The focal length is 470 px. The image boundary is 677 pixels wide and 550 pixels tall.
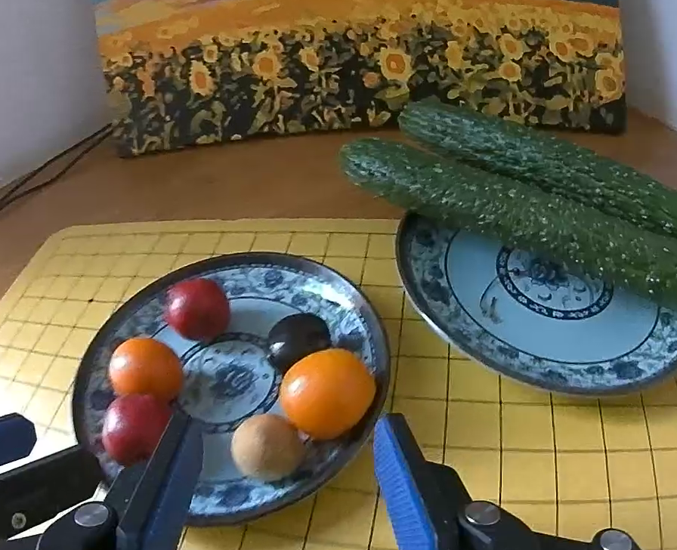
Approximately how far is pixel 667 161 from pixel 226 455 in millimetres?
413

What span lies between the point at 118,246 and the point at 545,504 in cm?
30.1

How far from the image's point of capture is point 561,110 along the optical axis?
36.3 cm

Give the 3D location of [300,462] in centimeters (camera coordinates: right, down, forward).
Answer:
(-1.3, 6.7, 15.7)

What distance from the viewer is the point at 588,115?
0.362 m

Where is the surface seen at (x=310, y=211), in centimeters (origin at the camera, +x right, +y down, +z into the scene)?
(-1.8, -4.2, 30.7)

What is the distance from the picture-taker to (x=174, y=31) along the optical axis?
1.198 ft

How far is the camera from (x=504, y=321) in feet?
0.692

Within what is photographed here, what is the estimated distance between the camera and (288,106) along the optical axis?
15.29 inches

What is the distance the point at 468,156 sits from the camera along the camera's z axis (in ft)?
0.859

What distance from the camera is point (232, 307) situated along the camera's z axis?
0.237 meters

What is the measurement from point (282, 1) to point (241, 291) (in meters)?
0.269

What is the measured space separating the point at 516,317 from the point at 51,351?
0.255m

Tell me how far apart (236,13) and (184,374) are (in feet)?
1.040

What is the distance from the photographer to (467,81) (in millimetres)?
365

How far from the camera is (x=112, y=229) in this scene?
12.60 inches

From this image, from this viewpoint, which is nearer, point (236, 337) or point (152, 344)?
point (152, 344)

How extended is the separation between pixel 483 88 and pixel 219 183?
0.781 ft

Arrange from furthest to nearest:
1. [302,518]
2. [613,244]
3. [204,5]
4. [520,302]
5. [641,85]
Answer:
1. [641,85]
2. [204,5]
3. [520,302]
4. [613,244]
5. [302,518]

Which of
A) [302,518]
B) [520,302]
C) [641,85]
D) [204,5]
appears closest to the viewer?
[302,518]

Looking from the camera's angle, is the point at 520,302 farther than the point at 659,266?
Yes

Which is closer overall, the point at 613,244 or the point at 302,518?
the point at 302,518

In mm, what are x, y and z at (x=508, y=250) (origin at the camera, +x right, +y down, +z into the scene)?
(96, -15, 248)
